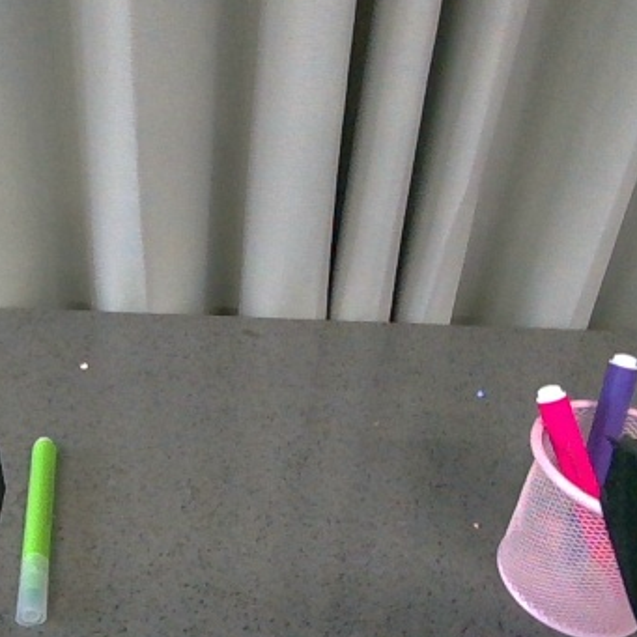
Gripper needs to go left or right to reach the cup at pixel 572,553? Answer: right
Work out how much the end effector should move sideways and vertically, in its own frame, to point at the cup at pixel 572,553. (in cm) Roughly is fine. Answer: right 17, then down 22
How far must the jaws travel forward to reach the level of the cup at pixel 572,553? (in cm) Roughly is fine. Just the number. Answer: 18
